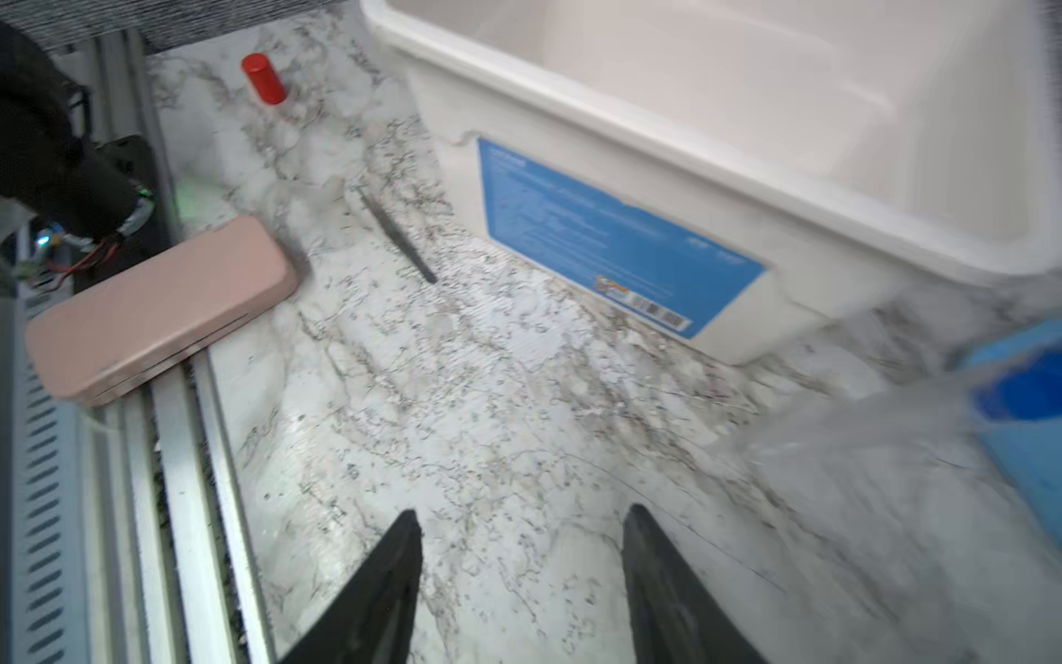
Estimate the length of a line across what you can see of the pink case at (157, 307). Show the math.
Physical span ≈ 7.3 cm
Edge pixels: (135, 266), (184, 358)
Span in pixels = √((184 - 135)² + (358 - 266)²) = 104 px
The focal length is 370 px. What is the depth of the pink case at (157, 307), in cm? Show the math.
Distance from the camera = focal length × physical span / span in pixels = 370 × 7.3 / 104 = 26.0 cm
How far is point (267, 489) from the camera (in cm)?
25.2
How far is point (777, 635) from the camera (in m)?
0.223
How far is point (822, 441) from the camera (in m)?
0.271
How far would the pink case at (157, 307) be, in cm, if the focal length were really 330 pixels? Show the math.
Distance from the camera = focal length × physical span / span in pixels = 330 × 7.3 / 104 = 23.2 cm
